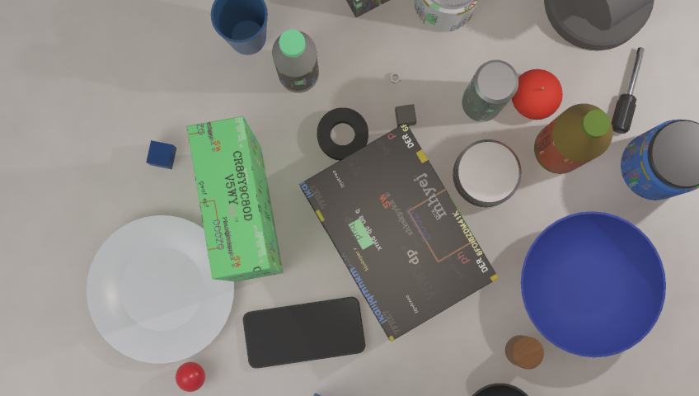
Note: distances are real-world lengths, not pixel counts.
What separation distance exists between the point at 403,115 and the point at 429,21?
0.415ft

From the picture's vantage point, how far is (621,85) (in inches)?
52.21

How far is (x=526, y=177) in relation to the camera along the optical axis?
131.4 cm

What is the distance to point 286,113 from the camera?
4.334 ft

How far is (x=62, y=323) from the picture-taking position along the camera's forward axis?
50.94 inches

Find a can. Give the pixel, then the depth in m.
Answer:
[487, 173], 1.279 m

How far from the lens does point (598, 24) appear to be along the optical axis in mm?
1215

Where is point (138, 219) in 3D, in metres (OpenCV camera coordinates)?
(-0.270, 0.027, 1.292)

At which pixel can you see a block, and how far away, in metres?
[405, 115], 1.297 metres

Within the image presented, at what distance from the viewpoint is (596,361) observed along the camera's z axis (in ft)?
4.238

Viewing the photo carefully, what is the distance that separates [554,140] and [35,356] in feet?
2.314

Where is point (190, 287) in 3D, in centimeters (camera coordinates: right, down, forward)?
(-20.4, 11.5, 129.5)

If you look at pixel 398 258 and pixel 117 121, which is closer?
pixel 398 258

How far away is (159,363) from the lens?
4.184 ft

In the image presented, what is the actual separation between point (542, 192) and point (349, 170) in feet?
0.857

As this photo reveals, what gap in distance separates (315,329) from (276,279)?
82 millimetres

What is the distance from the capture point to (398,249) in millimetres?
1237
